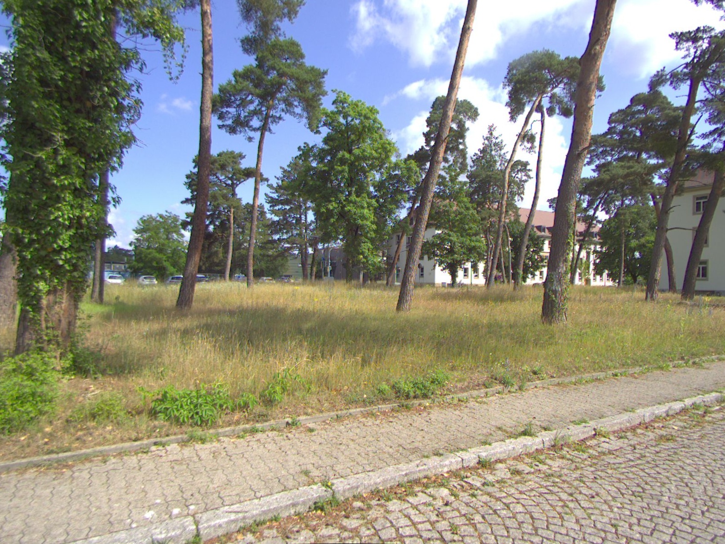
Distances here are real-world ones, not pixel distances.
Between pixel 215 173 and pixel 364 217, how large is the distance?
15.4m

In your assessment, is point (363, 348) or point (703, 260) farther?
point (703, 260)

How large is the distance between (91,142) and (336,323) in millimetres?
6075

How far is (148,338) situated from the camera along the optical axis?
23.5 ft

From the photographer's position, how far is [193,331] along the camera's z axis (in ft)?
25.7

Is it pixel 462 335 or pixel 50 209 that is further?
pixel 462 335

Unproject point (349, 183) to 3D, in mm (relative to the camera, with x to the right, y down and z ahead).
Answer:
(-1220, -7845, 41275)

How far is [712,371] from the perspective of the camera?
7.63 m

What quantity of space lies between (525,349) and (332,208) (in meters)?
34.6

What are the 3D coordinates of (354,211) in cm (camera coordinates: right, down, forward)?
(-75, -516, 3996)

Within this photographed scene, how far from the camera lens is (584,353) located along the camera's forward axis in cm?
787

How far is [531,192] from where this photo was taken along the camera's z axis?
38488 millimetres

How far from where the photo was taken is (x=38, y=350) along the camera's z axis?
4719 millimetres

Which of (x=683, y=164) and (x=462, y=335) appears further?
(x=683, y=164)

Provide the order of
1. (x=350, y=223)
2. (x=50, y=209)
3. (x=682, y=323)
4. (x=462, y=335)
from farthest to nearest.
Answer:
(x=350, y=223) > (x=682, y=323) > (x=462, y=335) > (x=50, y=209)

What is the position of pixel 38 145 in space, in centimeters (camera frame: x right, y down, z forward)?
(-340, -127, 459)

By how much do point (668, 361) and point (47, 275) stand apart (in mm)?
9887

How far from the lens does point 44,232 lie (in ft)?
15.6

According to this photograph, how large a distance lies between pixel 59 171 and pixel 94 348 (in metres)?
2.25

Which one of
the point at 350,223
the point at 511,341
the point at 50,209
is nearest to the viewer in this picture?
the point at 50,209

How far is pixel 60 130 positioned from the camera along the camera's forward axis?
184 inches

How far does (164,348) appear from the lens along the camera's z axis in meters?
6.59

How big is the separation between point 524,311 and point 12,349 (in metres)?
12.3
